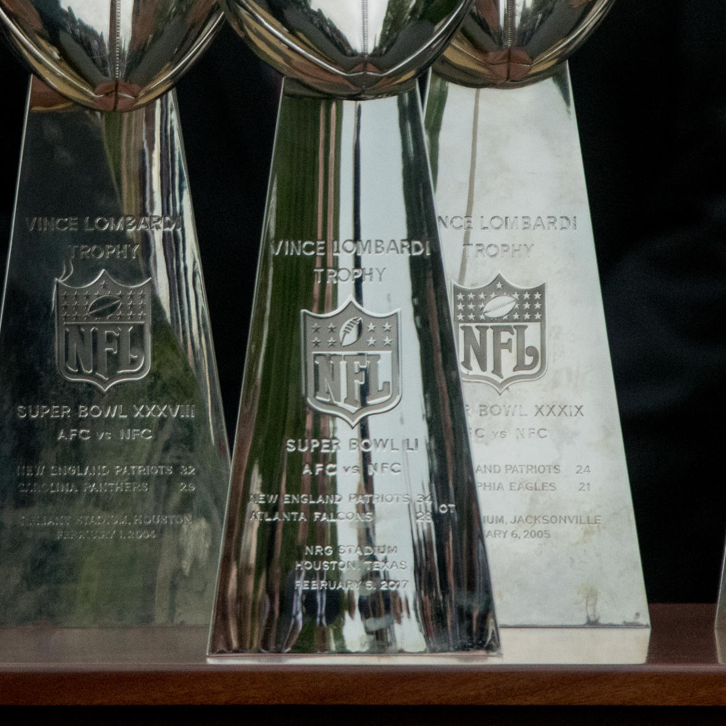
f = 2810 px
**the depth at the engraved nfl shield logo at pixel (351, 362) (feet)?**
5.2 feet

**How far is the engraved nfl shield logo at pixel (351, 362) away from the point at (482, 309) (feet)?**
0.5 feet

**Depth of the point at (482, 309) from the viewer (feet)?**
5.6 feet

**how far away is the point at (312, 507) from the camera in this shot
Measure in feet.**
5.2 feet

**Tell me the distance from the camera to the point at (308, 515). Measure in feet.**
5.2 feet

